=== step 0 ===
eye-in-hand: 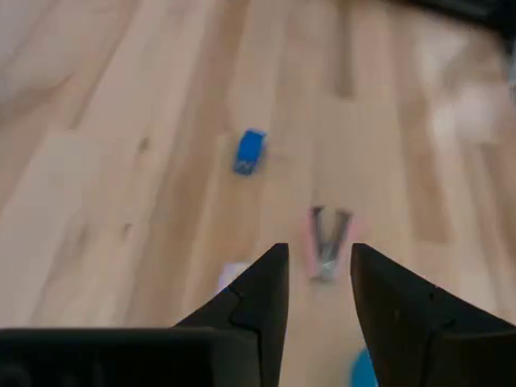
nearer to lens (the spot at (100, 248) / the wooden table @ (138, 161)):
The spot at (100, 248)
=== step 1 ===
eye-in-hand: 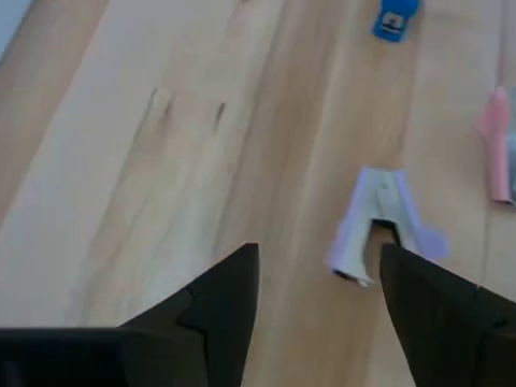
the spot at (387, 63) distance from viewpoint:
183 mm
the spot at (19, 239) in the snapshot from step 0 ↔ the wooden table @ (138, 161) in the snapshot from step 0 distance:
94 mm
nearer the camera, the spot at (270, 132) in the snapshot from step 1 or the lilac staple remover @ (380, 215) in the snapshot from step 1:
The lilac staple remover @ (380, 215) in the snapshot from step 1
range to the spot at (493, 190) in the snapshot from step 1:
156 mm
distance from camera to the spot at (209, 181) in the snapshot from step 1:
169 mm
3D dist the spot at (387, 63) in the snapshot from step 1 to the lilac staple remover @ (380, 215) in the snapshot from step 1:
90 mm
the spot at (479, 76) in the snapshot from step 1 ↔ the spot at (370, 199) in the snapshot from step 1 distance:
100 mm
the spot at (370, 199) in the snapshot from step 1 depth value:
149 mm
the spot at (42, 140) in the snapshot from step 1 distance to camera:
180 mm
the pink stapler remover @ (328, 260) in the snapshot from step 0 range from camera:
261 mm
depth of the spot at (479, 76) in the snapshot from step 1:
177 mm
